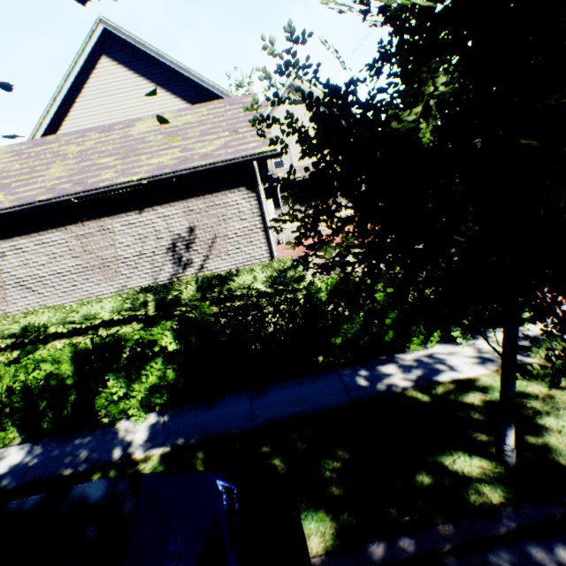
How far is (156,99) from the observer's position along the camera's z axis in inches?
549

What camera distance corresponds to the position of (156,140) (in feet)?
29.2

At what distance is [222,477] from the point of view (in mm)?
2656

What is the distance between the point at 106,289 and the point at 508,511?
9992 mm

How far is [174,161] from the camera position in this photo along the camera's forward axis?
8.09 m

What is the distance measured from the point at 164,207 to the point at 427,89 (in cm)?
800

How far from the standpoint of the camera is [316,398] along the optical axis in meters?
5.15

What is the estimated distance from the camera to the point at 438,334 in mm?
5852

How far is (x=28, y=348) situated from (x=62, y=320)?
92.3 inches

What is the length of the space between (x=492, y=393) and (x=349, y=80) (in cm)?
486

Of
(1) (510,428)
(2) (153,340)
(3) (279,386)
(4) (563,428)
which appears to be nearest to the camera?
(1) (510,428)

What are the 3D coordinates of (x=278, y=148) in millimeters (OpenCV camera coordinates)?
(-417, -11549, 24234)

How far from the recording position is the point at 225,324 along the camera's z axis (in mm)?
5441

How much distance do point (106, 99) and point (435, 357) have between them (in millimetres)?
17589

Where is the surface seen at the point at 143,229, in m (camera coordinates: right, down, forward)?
(-4.14, -1.59, 8.41)

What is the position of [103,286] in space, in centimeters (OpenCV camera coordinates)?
(-553, 10, 874)

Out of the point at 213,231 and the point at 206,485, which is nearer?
the point at 206,485

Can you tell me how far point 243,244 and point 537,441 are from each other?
7561 millimetres

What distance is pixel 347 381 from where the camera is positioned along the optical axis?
213 inches

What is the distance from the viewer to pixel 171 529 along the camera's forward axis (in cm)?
212

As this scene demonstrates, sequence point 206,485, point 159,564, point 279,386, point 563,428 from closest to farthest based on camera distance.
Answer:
point 159,564, point 206,485, point 563,428, point 279,386

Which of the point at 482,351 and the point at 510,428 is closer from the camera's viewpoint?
the point at 510,428

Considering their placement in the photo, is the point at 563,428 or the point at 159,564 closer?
the point at 159,564
